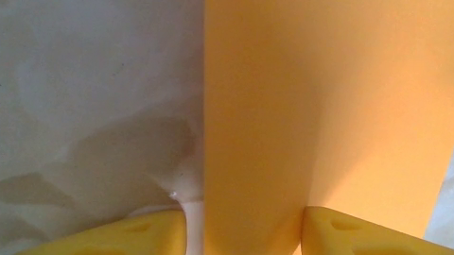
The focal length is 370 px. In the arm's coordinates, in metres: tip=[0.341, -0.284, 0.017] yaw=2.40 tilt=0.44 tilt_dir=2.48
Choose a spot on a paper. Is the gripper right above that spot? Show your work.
Paper: pixel (357, 28)
Spot straight below the gripper: (238, 221)
Error right in the image ≈ 0.030 m
Error up in the image ≈ 0.048 m
Image right, in the arm's axes = (cos(yaw), sin(yaw)) = (cos(2.40), sin(2.40)) = (-0.737, 0.675)
Image up, in the arm's axes = (-sin(yaw), cos(yaw)) = (-0.675, -0.737)
Move = error right * image right + error up * image up = 0.030 * (-0.737, 0.675) + 0.048 * (-0.675, -0.737) = (-0.055, -0.015) m
Target = tip + move = (0.341, -0.284) + (-0.055, -0.015) = (0.286, -0.299) m
Length of the move = sqrt((-0.055)^2 + (-0.015)^2) = 0.057 m
Lined up (within 0.02 m)? 0.057 >= 0.02, so no
